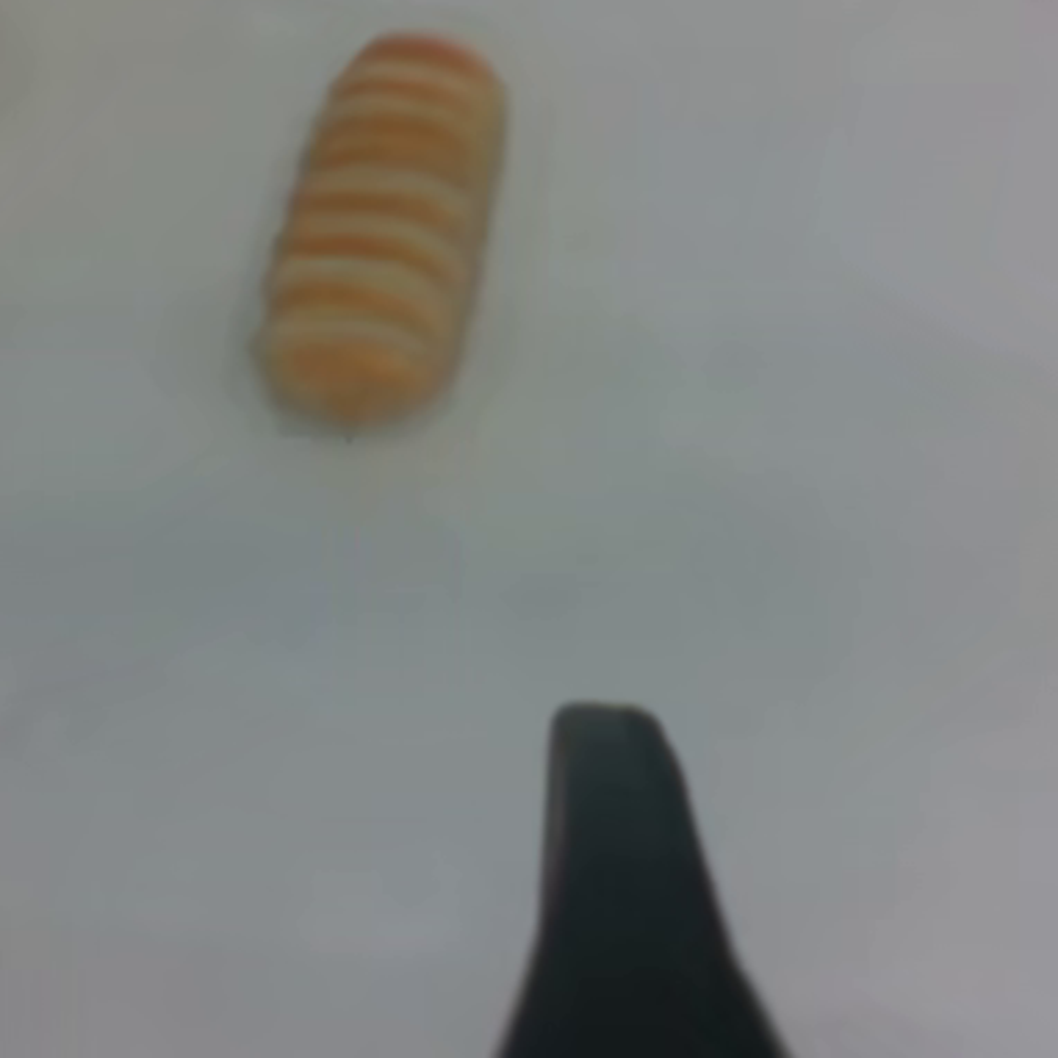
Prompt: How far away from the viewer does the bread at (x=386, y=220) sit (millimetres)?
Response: 513

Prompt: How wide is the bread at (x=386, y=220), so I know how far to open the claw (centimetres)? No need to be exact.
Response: 6

